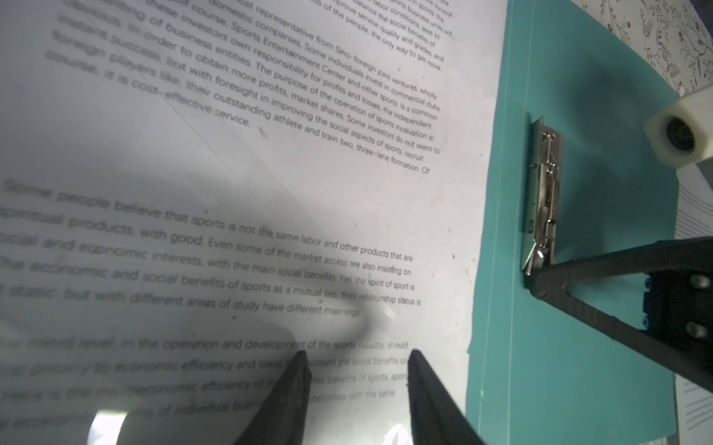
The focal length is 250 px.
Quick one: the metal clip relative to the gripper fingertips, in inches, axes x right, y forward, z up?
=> (5.0, 2.8, 4.0)
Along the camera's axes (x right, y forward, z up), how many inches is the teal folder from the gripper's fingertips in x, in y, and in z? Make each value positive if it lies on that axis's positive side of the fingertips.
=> (5.2, 2.6, -1.9)
